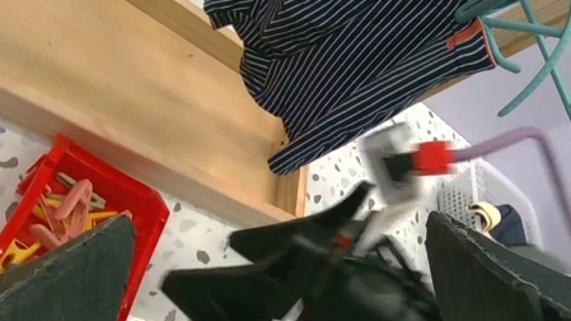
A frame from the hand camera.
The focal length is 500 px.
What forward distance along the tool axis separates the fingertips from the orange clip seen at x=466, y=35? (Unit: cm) 22.8 cm
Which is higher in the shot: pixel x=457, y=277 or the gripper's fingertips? the gripper's fingertips
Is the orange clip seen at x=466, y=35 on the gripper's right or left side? right
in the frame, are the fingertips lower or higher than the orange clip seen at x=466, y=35 lower
